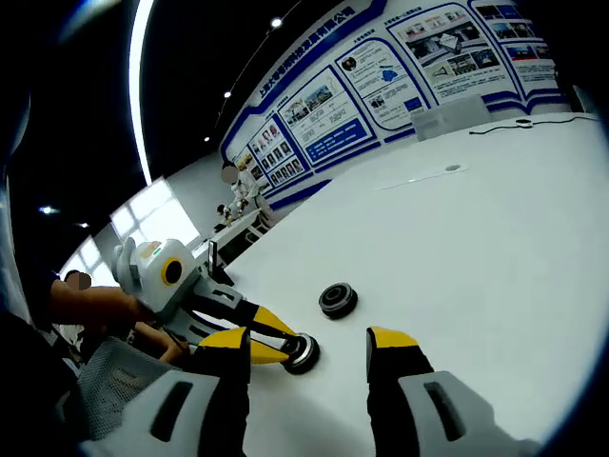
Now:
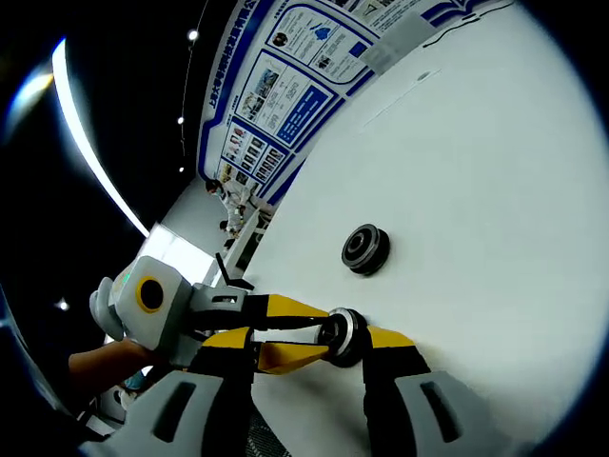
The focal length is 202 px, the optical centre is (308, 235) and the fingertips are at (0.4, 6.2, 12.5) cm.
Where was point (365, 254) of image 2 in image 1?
[337, 305]
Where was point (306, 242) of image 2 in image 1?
[295, 270]
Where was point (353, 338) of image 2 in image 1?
[307, 356]
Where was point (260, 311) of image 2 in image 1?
[249, 315]
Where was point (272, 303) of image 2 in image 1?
[259, 312]
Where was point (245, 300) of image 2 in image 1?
[240, 302]
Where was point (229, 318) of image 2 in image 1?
[223, 310]
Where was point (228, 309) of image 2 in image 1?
[224, 304]
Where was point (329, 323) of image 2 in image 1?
[294, 340]
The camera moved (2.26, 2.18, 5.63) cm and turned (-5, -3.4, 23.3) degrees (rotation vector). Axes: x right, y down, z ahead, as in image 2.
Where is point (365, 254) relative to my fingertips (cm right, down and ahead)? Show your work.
Match in image 1: (337, 305)
Lens distortion: too large to triangulate
Estimated depth ≈ 15.0 cm
Right of the camera ≈ 4.4 cm
Down from the camera ≈ 1.5 cm
Offset = (right, down, depth) - fingertips = (4.4, 1.5, 15.0) - (0.4, 6.2, 12.5) = (4.0, -4.7, 2.5) cm
Is that point where the fingertips would close? no
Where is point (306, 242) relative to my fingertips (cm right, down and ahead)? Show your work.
Match in image 1: (295, 270)
Lens distortion: small
Without the rotation = (295, 270) rotated by (5, 3.4, -23.3) degrees = (318, 252)
Parallax in x = 318 - 306 = 12 px
Pixels from centre = 318 - 308 = 10 px
Depth = (focal length * move right - pixels from centre * move ahead) / parallax = (202 * 2.26 - 10 * 5.63) / 12 = (456.52 - 56.3) / 12 = 400.22 / 12 = 33.4 cm
Right of the camera = (x - centre x) * depth / focal length = (306 - 308) * 33.4 / 202 = -0.3 cm
Down from the camera = (y - centre y) * depth / focal length = (242 - 235) * 33.4 / 202 = 1.2 cm
Offset = (right, down, depth) - fingertips = (-0.3, 1.2, 33.4) - (0.4, 6.2, 12.5) = (-0.7, -5.0, 20.9) cm
Is that point where the fingertips would close? no
